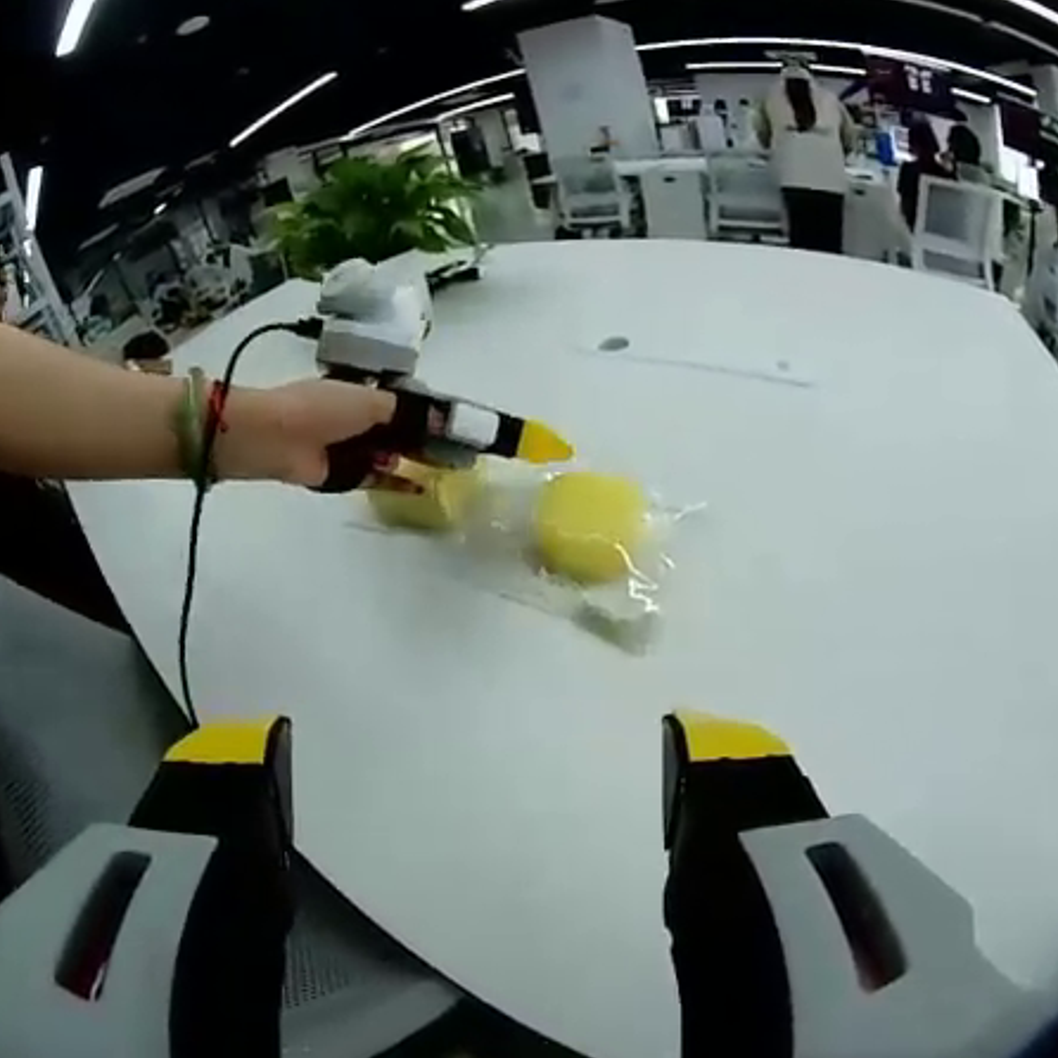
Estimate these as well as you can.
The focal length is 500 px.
To put the potted plant where the round yellow silicone block near (591, 515) is, should it go right or left in the photo?
Options: right | left
right
Is a finger opening of 90 mm too small for the round yellow silicone block near (591, 515)?
Options: No | Yes
No
If the round yellow silicone block near (591, 515) were slid to the potted plant, which way would it move in the image, down or up?
Options: down | up
up
When the potted plant is the comparison point, does the round yellow silicone block near (591, 515) sit closer to the camera or farther from it?
Options: closer | farther
closer
